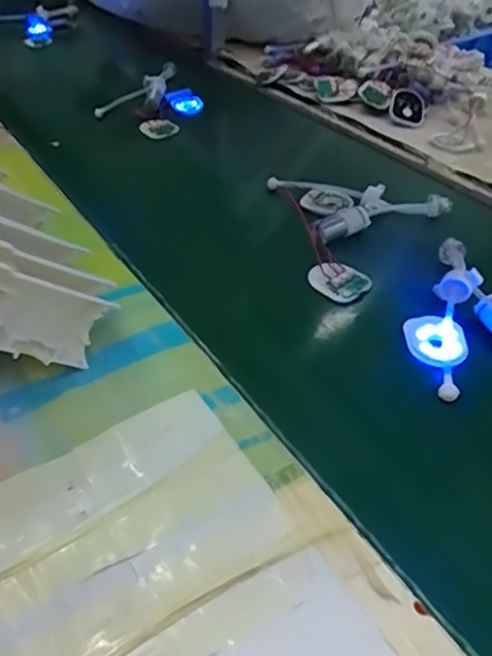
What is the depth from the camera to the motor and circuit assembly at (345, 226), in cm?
64.2
